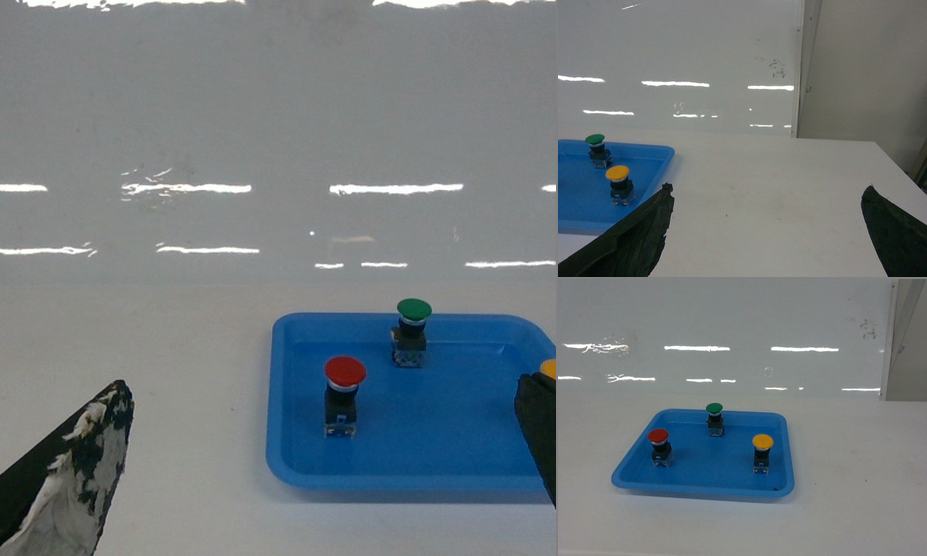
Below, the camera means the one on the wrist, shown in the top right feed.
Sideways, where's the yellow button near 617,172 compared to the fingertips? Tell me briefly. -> Maybe 0.245 m to the left.
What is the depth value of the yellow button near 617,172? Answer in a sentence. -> The camera is 0.410 m from the yellow button near 617,172.
